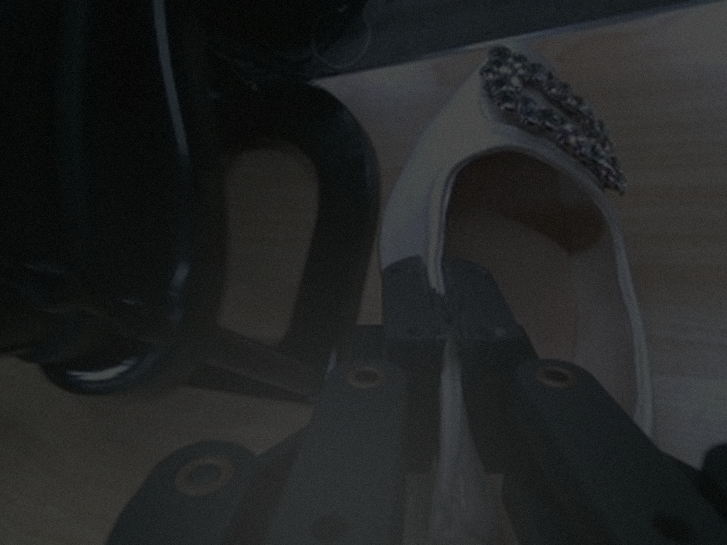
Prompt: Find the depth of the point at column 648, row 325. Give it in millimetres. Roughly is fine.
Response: It's 198 millimetres away.

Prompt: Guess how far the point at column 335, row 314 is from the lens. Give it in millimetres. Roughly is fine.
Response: The camera is 269 millimetres from the point at column 335, row 314.

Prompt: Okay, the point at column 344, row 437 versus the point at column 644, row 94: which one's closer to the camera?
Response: Pretty sure it's the point at column 344, row 437.

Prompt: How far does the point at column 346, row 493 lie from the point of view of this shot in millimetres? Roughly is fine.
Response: Maybe 52 millimetres.

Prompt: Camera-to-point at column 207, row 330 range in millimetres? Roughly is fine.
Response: Roughly 188 millimetres from the viewpoint.

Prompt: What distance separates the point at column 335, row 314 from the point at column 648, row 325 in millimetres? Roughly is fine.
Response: About 151 millimetres apart.

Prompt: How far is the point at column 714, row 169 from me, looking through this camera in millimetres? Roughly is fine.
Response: Around 209 millimetres.

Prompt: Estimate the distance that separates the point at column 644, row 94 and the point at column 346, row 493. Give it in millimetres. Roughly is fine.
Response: It comes to 262 millimetres.

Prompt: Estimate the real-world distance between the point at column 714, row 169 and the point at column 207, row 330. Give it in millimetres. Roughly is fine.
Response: I get 225 millimetres.

